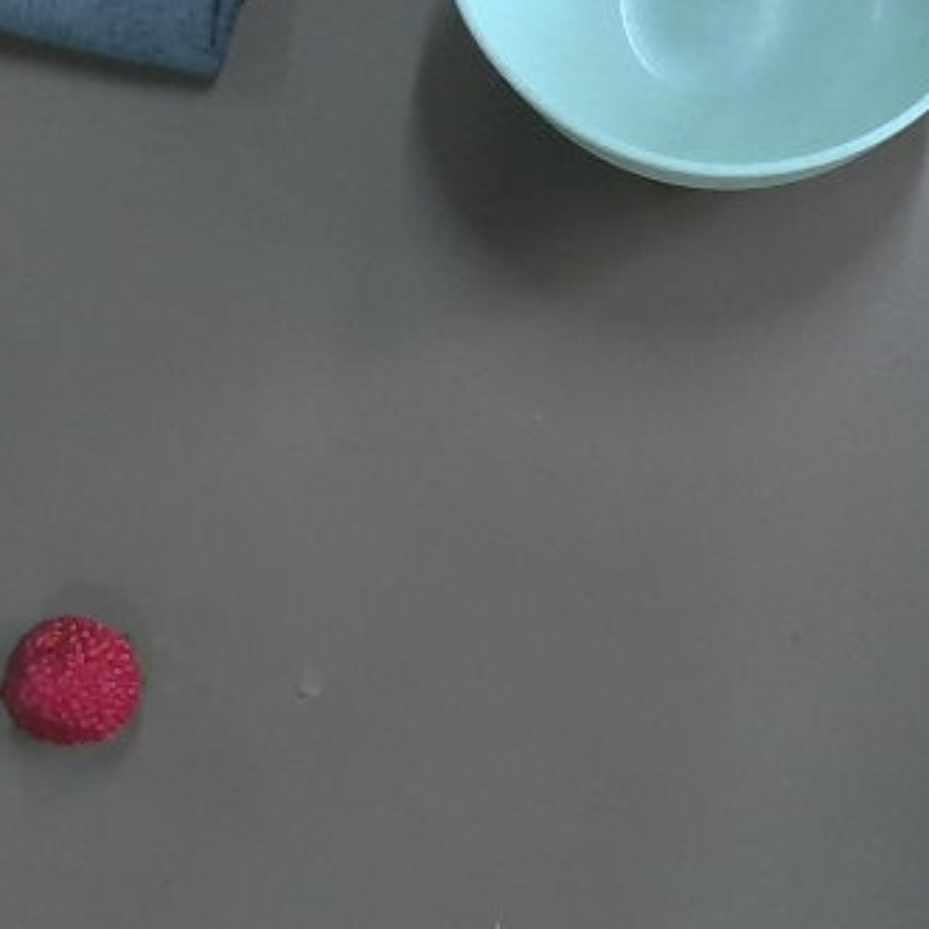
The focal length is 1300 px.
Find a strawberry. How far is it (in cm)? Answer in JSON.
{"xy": [74, 677], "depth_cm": 30.5}
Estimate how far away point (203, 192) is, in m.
0.34
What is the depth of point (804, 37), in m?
0.34
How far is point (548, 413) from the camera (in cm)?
33.7
